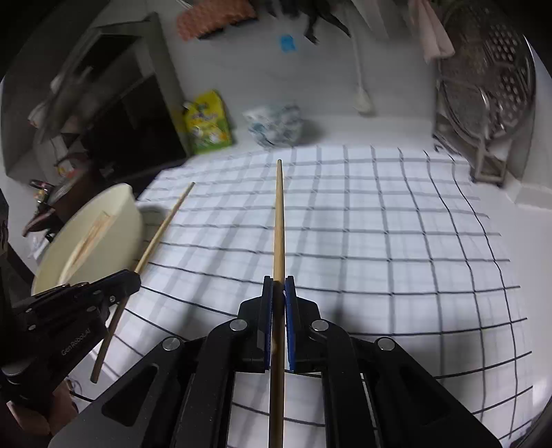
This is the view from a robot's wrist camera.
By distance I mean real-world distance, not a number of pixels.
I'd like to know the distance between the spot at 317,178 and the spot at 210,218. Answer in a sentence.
A straight line from the spot at 317,178 to the spot at 210,218 would be 17.3 centimetres long.

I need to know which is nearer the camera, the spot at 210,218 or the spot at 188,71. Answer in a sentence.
In the depth comparison of the spot at 210,218 and the spot at 188,71, the closer one is the spot at 210,218.

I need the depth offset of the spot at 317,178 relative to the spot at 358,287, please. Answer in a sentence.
Subtracting the depth of the spot at 358,287 from that of the spot at 317,178 gives 14.1 centimetres.

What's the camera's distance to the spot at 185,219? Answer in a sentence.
The range from the camera to the spot at 185,219 is 32.2 centimetres.

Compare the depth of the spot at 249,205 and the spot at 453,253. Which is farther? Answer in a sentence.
As for the spot at 249,205 and the spot at 453,253, the farther away is the spot at 249,205.

